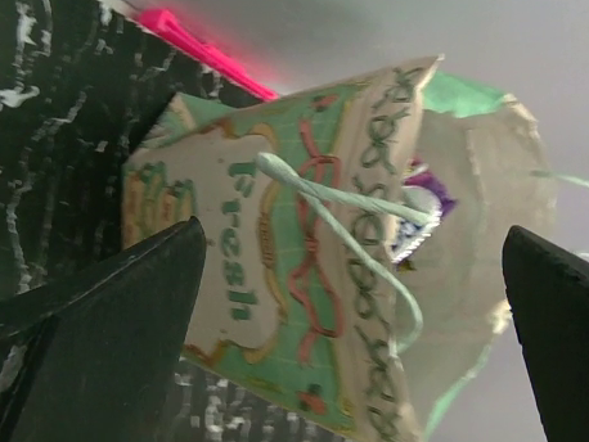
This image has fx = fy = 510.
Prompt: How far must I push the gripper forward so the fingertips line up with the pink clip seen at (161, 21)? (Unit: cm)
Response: About 22.8 cm.

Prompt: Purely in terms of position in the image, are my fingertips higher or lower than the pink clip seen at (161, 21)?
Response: Lower.

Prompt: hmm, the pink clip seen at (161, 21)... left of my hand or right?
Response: Left.

